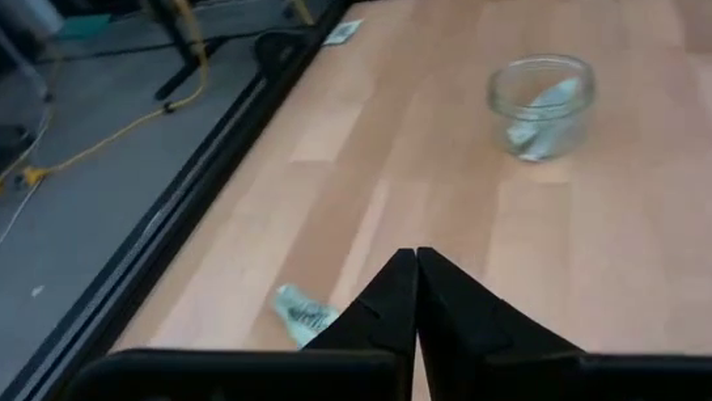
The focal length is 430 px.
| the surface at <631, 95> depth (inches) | 13.0 |
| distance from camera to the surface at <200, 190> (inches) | 14.5 |
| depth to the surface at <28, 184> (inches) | 96.3 |
